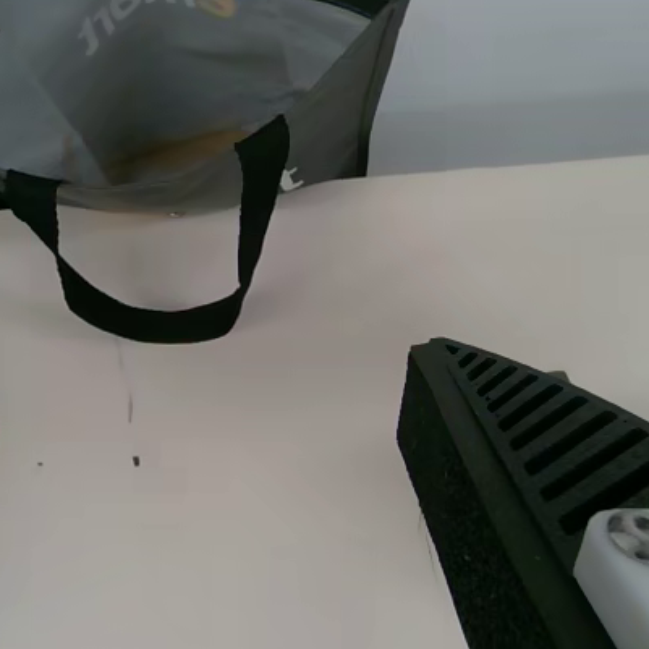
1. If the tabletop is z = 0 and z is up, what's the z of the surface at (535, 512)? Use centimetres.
29.7 centimeters
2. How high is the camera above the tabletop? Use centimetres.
37.3 centimeters
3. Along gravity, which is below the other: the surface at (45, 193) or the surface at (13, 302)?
the surface at (13, 302)
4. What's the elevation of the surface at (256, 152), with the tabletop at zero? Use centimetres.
18.0 centimeters
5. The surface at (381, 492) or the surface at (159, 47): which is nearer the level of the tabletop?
the surface at (381, 492)
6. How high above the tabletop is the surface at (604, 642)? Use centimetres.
30.4 centimeters
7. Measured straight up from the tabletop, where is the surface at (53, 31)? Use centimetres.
10.1 centimeters
